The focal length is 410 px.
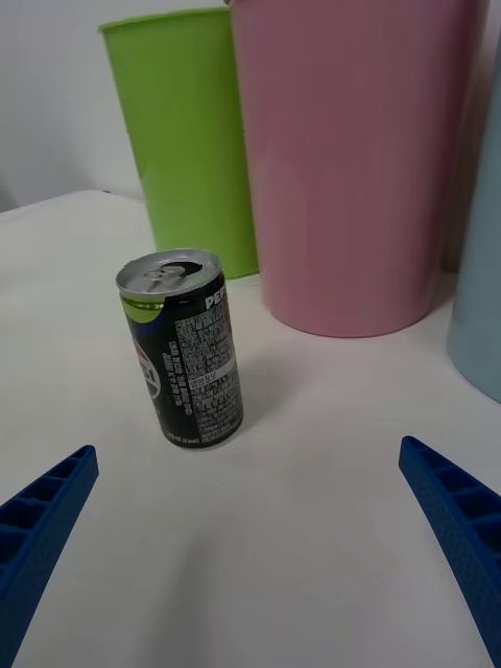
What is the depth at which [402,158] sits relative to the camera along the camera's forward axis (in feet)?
0.80

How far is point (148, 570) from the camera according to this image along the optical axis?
0.18 metres

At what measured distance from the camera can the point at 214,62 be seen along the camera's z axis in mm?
316

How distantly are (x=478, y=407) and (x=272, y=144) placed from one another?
208 millimetres

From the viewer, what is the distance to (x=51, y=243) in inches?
23.20

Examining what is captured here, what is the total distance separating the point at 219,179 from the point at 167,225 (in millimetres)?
74

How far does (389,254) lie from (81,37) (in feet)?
2.05

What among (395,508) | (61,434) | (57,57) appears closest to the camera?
(395,508)

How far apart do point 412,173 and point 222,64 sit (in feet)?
0.59

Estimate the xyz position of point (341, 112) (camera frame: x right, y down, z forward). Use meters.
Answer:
(0.055, -0.129, 0.232)

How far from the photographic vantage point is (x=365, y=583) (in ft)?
0.56

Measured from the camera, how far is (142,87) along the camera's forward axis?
335 mm

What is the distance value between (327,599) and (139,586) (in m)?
0.08

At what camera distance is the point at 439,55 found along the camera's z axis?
0.714 feet

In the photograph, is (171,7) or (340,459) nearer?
(340,459)

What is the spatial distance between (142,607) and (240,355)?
17.9 cm

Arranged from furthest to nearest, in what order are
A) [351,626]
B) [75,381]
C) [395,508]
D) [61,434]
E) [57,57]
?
1. [57,57]
2. [75,381]
3. [61,434]
4. [395,508]
5. [351,626]

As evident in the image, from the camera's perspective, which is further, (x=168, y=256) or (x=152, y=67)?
(x=152, y=67)

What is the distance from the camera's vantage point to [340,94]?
0.23 metres

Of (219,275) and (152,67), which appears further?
(152,67)

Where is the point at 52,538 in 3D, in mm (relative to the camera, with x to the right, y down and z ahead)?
(-50, 52, 106)

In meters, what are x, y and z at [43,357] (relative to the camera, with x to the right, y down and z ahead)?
(-0.169, 0.017, 0.340)

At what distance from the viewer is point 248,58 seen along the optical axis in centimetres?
24.9
